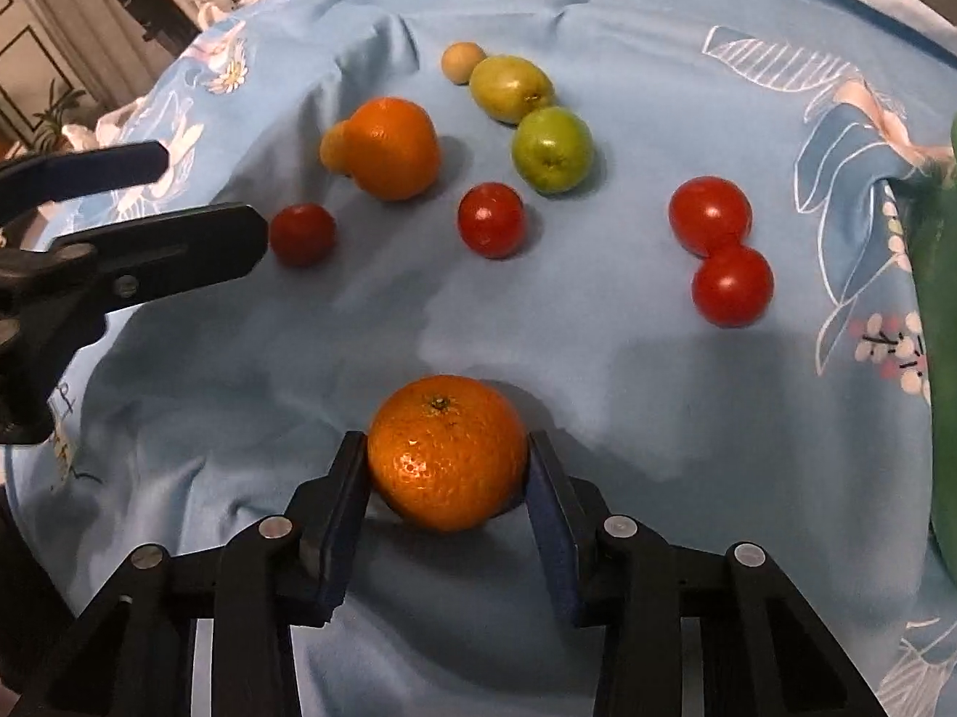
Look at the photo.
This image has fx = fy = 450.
the mandarin @ (447,440) breadth (centimeters): 3.8
farther object (the mandarin @ (447,440) | the green fruit @ (507,87)): green fruit
